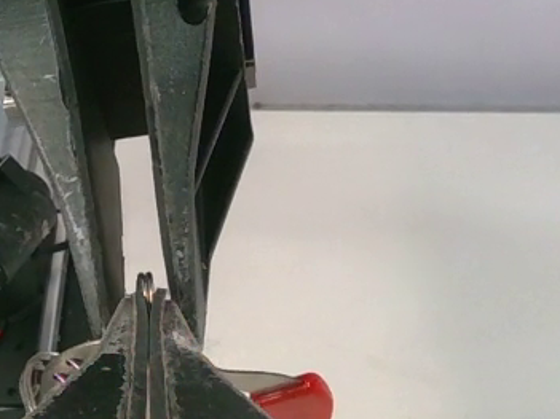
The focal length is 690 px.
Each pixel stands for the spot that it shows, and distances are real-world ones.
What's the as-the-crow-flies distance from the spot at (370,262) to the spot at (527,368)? approximately 15.2 centimeters
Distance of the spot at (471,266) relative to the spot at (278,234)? approximately 17.4 centimeters
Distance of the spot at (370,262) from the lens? approximately 64.5 centimeters
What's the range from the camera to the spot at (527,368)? approximately 59.4 centimeters
